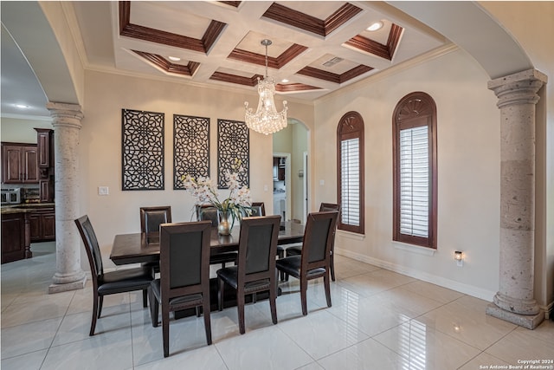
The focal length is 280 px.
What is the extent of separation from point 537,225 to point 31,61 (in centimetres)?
514

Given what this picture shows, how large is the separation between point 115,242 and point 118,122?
2.15 metres

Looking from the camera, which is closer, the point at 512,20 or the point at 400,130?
the point at 512,20

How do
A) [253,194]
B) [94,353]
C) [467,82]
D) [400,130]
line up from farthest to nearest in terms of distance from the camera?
[253,194]
[400,130]
[467,82]
[94,353]

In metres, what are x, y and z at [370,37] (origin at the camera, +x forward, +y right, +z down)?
(3.48, 1.17, -1.85)

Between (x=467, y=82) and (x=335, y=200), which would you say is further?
(x=335, y=200)

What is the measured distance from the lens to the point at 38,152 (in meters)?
6.38

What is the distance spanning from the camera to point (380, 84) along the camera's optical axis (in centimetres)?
443

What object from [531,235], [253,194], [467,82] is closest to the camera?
[531,235]

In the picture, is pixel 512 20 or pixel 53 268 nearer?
pixel 512 20

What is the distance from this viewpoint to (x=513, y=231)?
2.69m

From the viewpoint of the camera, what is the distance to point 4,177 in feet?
21.8

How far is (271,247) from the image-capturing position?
8.63 ft

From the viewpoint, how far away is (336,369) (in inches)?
80.1

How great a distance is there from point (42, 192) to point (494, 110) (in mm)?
8878

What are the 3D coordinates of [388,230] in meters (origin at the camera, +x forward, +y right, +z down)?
(4.32, 1.74, 0.72)

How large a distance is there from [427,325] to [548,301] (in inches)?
50.8

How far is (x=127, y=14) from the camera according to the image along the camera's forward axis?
9.44 ft

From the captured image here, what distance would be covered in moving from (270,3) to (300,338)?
3030 mm

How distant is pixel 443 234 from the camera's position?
3.60 meters

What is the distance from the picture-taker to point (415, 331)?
8.34ft

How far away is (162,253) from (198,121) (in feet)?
10.1

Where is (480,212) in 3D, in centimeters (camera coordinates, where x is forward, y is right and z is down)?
(325, 240, 33)
